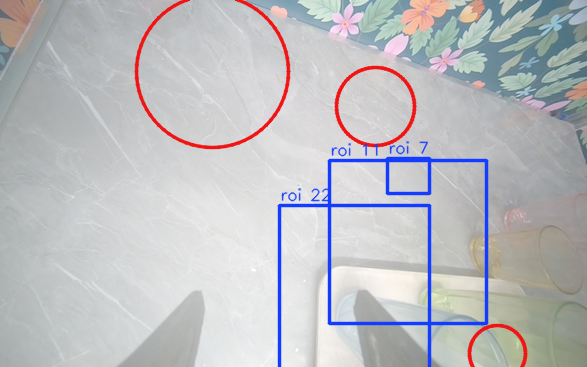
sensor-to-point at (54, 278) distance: 21.3cm
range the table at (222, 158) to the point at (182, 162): 5.1cm
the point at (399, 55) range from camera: 45.8cm
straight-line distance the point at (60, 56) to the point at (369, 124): 46.0cm
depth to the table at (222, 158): 28.8cm
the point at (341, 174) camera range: 33.0cm
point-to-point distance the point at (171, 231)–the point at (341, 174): 25.2cm
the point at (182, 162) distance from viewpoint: 27.3cm
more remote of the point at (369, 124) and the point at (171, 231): the point at (369, 124)
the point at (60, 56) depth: 26.7cm
